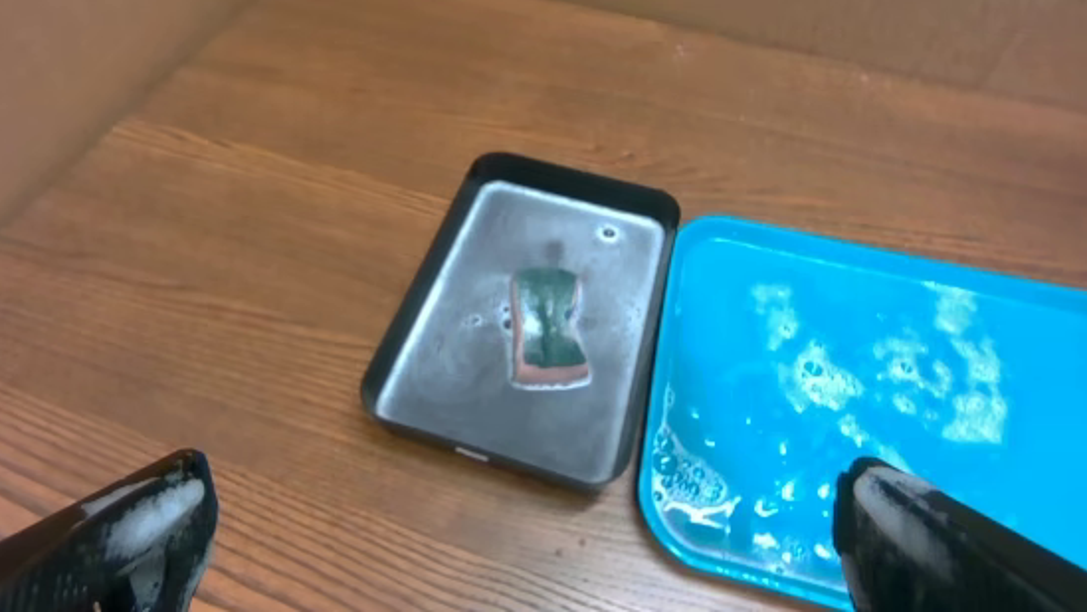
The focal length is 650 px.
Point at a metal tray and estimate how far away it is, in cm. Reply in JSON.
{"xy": [539, 214], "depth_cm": 57.7}
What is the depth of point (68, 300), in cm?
51.0
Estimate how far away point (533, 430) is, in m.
0.454
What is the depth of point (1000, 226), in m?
0.603
